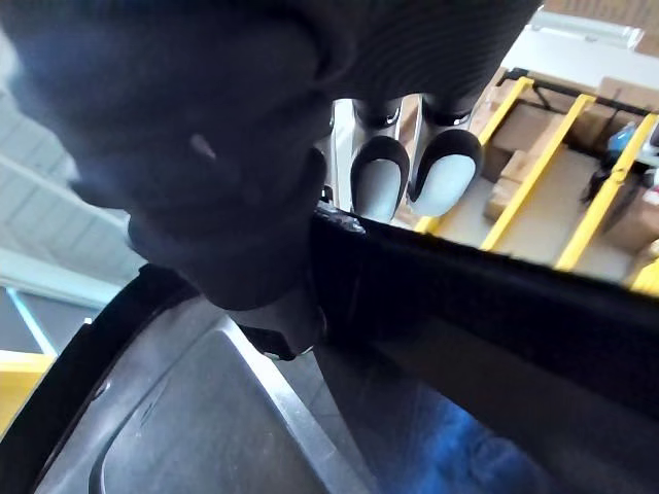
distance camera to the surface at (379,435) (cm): 8.7
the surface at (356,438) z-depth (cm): 8.9
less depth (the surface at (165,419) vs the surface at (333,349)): surface at (333,349)
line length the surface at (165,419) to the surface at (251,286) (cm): 12.3
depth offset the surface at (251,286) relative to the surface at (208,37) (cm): 3.1
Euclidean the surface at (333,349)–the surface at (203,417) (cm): 9.0
